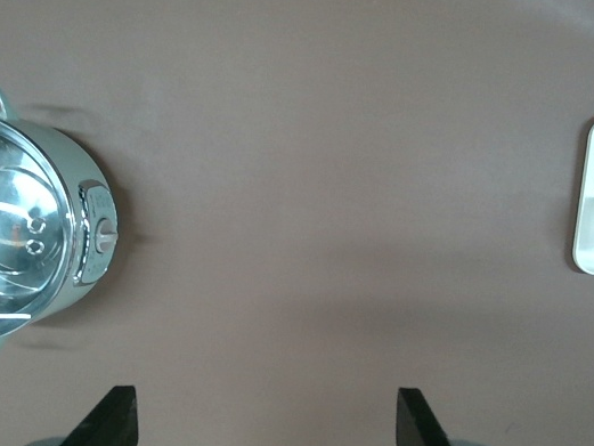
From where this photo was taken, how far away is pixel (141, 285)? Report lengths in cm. Approximately 59.5 centimetres
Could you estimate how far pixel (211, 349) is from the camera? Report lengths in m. Approximately 0.606 metres
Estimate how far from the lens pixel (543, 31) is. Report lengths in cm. Approximately 60.0 centimetres
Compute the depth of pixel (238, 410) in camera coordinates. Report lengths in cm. Approximately 61.4 centimetres
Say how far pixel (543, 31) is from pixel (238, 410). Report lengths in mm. Approximately 664 millimetres
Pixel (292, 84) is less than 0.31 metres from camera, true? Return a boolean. False
